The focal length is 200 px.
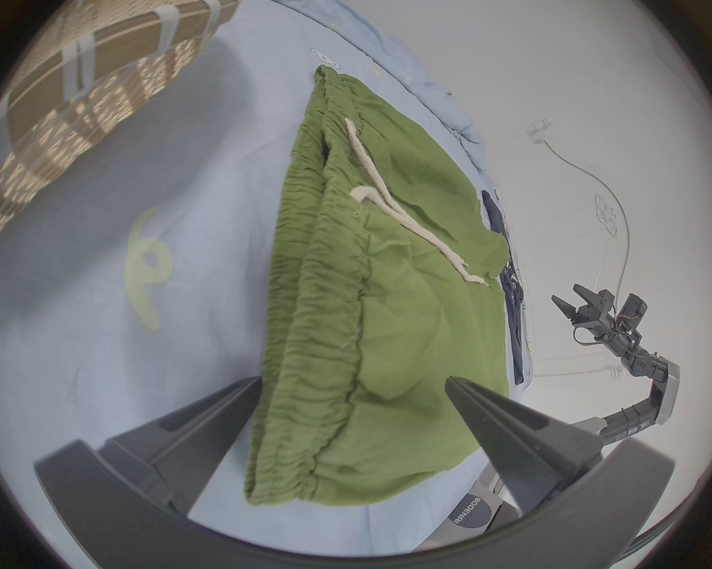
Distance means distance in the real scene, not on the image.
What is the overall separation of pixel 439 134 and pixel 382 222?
55.1 cm

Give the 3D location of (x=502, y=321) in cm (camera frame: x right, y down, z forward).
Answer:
(33.5, 8.4, 38.7)

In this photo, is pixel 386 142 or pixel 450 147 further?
pixel 450 147

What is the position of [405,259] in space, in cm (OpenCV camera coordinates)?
(3.3, -1.6, 12.8)

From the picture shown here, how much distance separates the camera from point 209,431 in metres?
0.05

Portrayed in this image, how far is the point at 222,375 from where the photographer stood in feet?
0.24

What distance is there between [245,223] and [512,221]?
1.24 m

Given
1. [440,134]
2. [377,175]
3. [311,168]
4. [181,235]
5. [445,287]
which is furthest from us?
[440,134]

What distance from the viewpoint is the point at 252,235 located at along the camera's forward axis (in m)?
0.10

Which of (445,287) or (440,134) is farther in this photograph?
(440,134)

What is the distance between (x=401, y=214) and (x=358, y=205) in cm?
6.7

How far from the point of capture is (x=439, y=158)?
0.19 meters

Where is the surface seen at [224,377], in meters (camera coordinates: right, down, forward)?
(-0.058, 0.041, 0.073)

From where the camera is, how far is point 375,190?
130 millimetres

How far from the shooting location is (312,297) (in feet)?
0.27

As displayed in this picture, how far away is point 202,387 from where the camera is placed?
0.07 metres

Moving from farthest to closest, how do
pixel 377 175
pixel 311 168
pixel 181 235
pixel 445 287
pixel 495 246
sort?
pixel 495 246 > pixel 445 287 > pixel 377 175 > pixel 311 168 > pixel 181 235

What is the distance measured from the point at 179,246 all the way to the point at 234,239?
2.7cm

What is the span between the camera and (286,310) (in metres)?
0.09

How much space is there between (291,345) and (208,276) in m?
0.05

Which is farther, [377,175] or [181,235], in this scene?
[377,175]

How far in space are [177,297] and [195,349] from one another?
24 mm

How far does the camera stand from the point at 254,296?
90 mm
